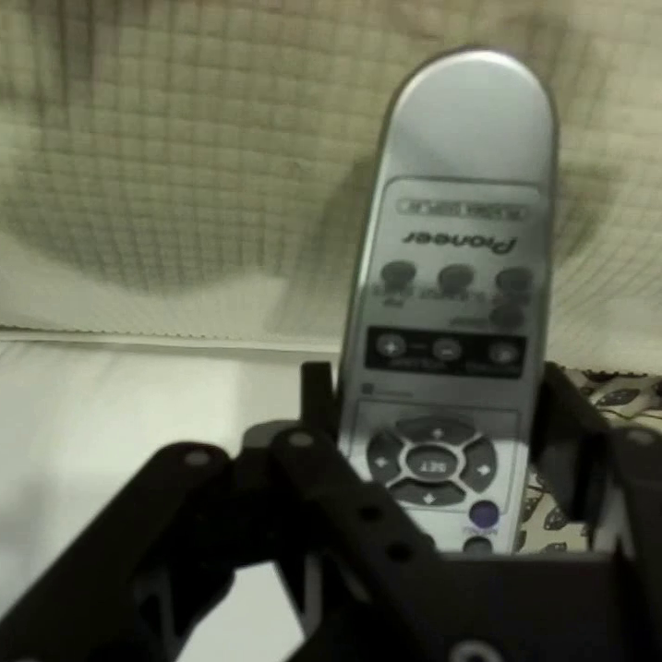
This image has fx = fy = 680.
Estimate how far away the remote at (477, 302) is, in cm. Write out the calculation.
Physical size ≈ 4.2 cm
Edge pixels: (356, 284), (546, 313)
Size in the image = √((546 - 356)² + (313 - 284)²) = 192 px
Distance = focal length · physical size / size in the image = 680 · 4.2 / 192 = 14.9 cm
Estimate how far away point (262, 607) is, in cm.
36.5
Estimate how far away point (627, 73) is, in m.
0.171
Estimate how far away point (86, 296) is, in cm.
28.0
